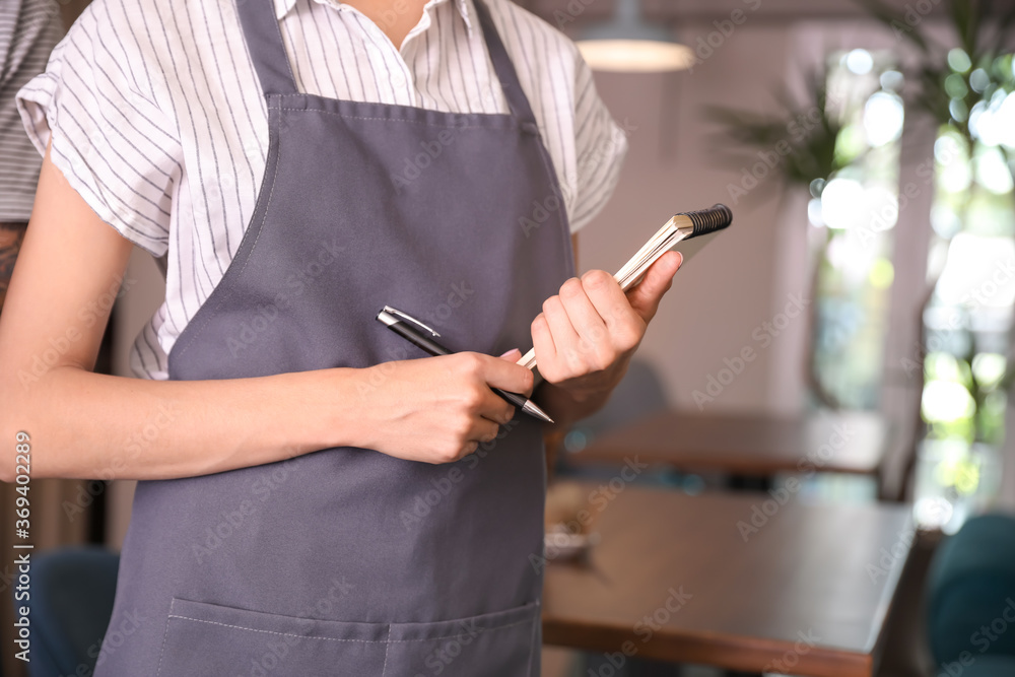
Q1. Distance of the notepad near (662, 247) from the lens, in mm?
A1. 959

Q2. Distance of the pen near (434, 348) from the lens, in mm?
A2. 986

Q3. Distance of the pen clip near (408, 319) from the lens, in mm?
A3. 984

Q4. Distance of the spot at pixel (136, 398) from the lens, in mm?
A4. 949

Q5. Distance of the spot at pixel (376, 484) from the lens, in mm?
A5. 992

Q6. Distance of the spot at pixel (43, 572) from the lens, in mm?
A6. 1250

